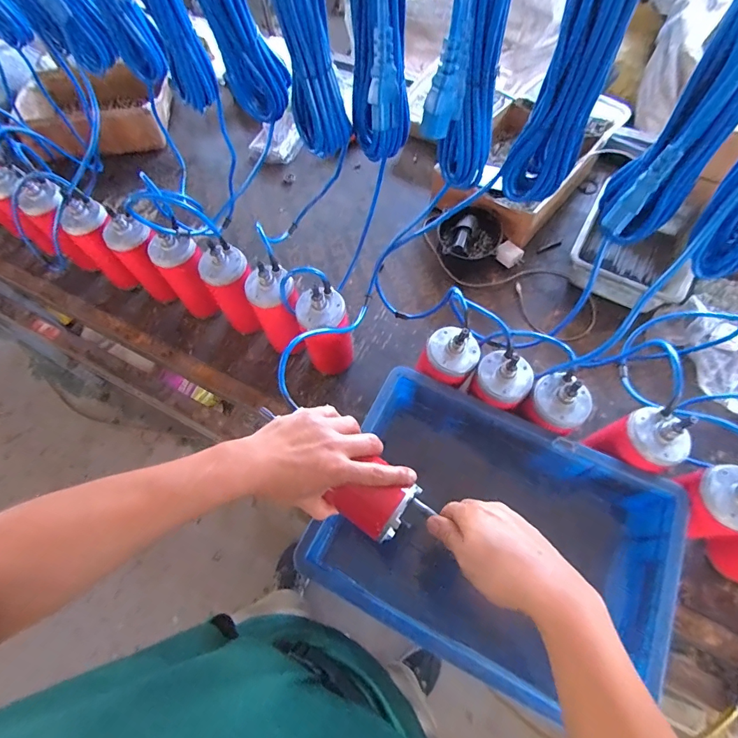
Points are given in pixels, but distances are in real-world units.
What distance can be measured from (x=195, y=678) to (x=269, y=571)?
41.58 inches

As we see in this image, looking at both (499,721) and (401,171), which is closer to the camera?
(401,171)

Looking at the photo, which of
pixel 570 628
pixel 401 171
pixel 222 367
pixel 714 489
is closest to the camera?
pixel 570 628

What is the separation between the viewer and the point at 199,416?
0.710m

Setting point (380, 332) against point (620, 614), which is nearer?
point (620, 614)

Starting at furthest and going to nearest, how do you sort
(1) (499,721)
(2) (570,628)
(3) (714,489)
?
(1) (499,721) > (3) (714,489) > (2) (570,628)

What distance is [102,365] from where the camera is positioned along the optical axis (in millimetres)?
744

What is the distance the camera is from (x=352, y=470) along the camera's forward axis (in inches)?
16.82

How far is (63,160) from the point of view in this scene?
2.969 feet

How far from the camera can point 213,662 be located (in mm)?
329

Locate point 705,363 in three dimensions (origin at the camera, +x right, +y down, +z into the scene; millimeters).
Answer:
(563, -9, 687)

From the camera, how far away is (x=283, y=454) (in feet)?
1.364

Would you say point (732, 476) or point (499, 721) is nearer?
point (732, 476)

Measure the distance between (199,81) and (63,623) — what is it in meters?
1.463

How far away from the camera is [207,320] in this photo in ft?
2.616

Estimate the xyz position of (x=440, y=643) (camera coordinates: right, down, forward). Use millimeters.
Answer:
(75, 292, 436)

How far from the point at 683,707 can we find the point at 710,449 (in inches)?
15.34

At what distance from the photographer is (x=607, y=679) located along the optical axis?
0.271 metres

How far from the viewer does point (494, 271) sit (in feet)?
2.713

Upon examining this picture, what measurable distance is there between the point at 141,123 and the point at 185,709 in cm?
110.7

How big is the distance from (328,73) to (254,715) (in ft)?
1.912

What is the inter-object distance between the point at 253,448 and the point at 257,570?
3.410 ft

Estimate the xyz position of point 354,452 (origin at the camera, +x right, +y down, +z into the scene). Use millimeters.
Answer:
(-16, 91, 446)
